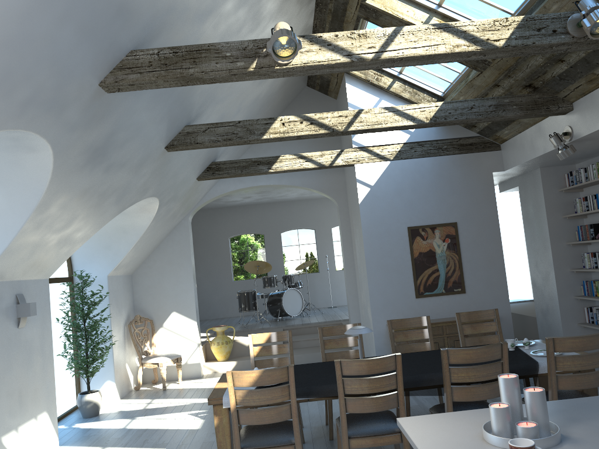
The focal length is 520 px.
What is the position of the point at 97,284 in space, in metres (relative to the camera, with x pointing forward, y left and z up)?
(7.55, 2.93, -0.87)

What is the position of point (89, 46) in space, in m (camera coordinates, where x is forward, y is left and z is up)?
(3.29, 1.33, 1.13)

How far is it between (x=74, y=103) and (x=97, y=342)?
14.3ft

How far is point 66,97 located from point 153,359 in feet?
17.8

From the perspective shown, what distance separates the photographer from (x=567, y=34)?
3.79 metres

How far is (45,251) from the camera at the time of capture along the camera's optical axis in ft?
16.7

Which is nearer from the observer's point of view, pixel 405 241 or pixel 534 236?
pixel 405 241

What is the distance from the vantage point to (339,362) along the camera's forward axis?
3.56 m

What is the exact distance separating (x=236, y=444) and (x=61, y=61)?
2744 millimetres

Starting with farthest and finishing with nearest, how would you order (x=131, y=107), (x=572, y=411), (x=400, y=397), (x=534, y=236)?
(x=534, y=236)
(x=131, y=107)
(x=400, y=397)
(x=572, y=411)

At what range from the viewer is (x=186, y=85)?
12.7 ft

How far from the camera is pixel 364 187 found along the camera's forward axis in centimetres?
766

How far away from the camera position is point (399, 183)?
7.68 meters

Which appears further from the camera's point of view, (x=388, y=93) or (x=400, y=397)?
(x=388, y=93)

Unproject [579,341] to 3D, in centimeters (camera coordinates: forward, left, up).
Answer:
(358, -193, -81)

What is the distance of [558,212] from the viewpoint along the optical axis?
7.70 meters

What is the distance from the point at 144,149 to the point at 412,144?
163 inches

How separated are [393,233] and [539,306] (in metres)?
2.72

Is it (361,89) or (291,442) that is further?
(361,89)

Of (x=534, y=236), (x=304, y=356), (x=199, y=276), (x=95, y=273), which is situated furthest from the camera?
(x=199, y=276)

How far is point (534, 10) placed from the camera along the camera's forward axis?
15.6 ft

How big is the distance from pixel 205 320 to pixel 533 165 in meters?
9.18

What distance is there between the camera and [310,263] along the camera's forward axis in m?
12.3
